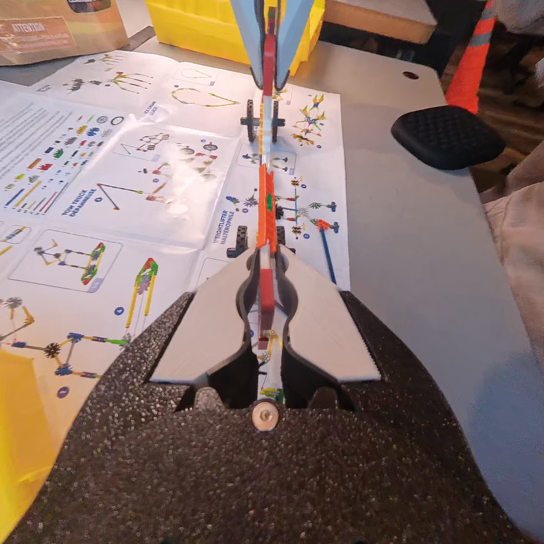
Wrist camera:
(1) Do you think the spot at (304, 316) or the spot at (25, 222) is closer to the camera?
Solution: The spot at (304, 316)
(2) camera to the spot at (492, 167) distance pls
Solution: ~166.7 centimeters
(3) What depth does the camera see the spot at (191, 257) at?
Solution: ~21.1 centimeters
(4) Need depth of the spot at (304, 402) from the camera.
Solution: ~16.2 centimeters
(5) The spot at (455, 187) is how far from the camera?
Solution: ~31.3 centimeters
